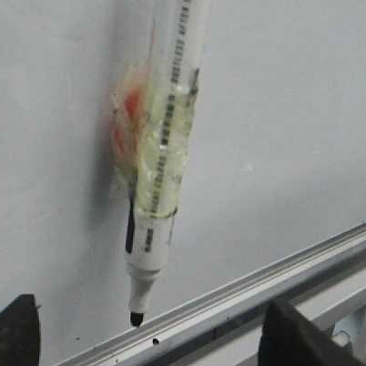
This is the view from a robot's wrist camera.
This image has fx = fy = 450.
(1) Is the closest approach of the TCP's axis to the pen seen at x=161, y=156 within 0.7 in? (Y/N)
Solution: N.
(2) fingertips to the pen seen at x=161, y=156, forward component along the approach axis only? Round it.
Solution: I'd say 3 cm.
